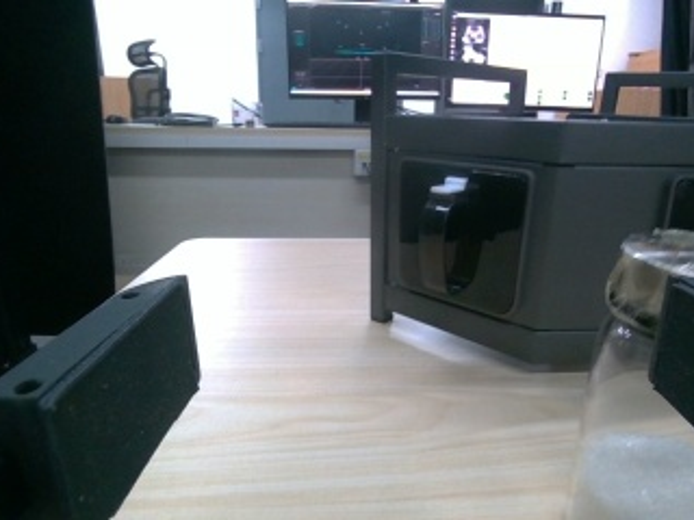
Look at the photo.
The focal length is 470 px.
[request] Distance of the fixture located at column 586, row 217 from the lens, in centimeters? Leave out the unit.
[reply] 20.7
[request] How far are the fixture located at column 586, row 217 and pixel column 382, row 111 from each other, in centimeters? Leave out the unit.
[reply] 12.0
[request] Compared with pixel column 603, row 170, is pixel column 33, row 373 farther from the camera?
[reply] No.
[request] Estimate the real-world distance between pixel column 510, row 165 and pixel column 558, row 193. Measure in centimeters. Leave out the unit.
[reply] 2.5
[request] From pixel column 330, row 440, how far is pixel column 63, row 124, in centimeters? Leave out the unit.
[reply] 135.8
